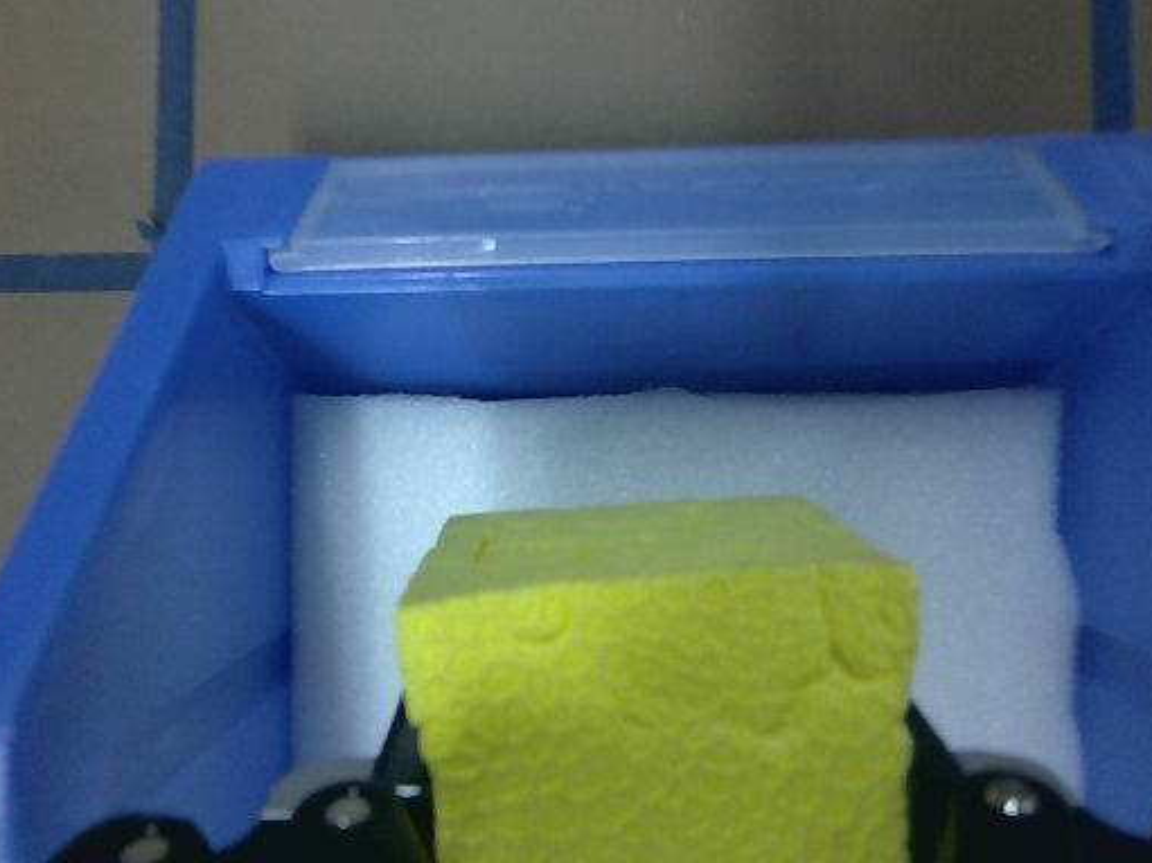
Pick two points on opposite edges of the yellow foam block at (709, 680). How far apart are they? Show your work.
True size ≈ 5.8 cm
Edges: (404, 680), (909, 680)
Size in pixels = 909 - 404 = 505 px
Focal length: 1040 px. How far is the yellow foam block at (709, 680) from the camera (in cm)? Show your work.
Distance from the camera = focal length · true size / size in pixels = 1040 · 5.8 / 505 = 11.9 cm
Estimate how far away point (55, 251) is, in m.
0.268
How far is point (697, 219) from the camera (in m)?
0.195
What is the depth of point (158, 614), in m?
0.167
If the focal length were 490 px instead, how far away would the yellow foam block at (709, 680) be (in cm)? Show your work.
Distance from the camera = focal length · true size / size in pixels = 490 · 5.8 / 505 = 5.6 cm
